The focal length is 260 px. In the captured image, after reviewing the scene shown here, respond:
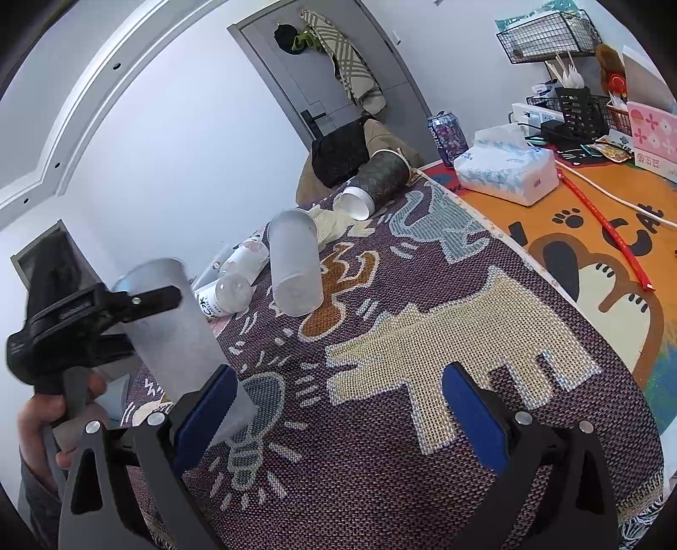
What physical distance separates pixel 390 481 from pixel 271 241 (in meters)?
0.36

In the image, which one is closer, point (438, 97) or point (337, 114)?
point (438, 97)

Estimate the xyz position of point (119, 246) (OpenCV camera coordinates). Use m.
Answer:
(-2.165, -0.430, 1.868)

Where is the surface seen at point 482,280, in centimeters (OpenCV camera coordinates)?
(12.4, -0.8, 19.9)

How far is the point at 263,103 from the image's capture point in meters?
1.38

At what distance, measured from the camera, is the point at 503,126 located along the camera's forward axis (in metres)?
0.22

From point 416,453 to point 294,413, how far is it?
0.11m

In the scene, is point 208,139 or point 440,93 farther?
point 208,139

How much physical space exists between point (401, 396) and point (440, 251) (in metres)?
0.16

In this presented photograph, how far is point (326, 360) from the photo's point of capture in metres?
0.23

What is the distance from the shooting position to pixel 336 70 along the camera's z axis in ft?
4.01

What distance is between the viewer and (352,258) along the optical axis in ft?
1.16

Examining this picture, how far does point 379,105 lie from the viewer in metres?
1.30

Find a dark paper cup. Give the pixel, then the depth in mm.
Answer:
(376, 178), 417 mm

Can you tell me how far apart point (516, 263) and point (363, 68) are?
5.438 feet

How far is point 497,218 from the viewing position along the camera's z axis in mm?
266

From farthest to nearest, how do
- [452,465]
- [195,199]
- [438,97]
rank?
[195,199] > [438,97] > [452,465]

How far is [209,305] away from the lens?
0.39 m
